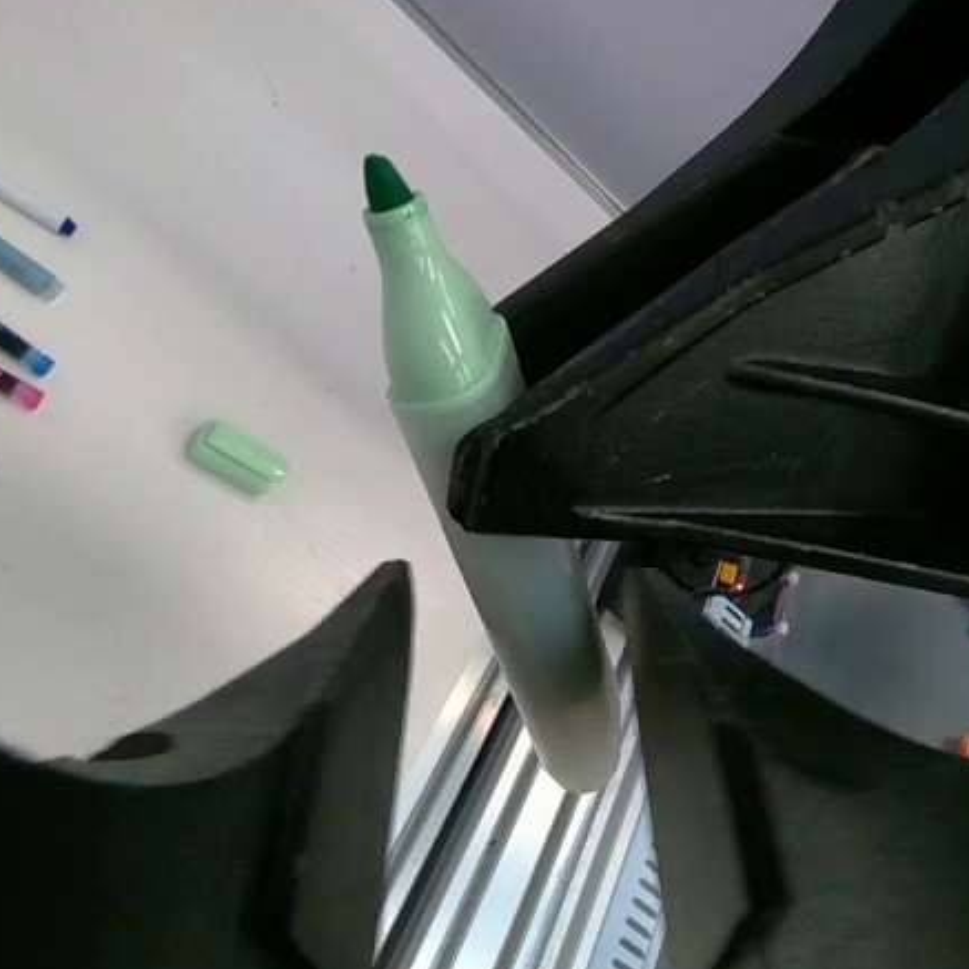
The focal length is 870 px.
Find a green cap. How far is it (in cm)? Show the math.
Position in the image: (240, 455)
Edges: (192, 433), (279, 483)
Span in pixels = sqrt((279 - 192)^2 + (483 - 433)^2) = 100 px
Actual span: about 4.7 cm
Distance = focal length * actual span / span in pixels = 870 * 4.7 / 100 = 40.9 cm
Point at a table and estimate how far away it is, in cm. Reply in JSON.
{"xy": [160, 606], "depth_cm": 38.1}
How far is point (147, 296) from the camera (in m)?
0.44
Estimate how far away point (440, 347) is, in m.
0.10
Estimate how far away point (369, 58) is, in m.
0.61
